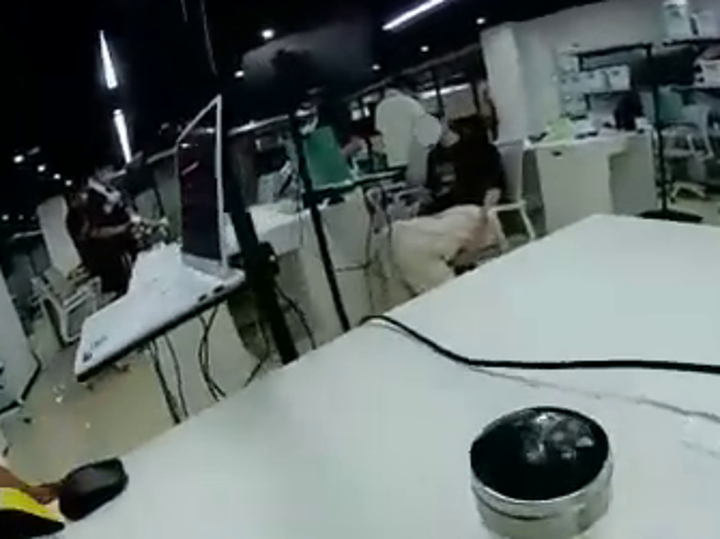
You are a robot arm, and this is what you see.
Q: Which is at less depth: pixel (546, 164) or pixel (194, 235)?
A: Pixel (194, 235).
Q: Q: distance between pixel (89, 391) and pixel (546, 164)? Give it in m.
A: 4.00 m.
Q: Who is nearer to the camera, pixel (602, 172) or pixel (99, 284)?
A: Pixel (602, 172).
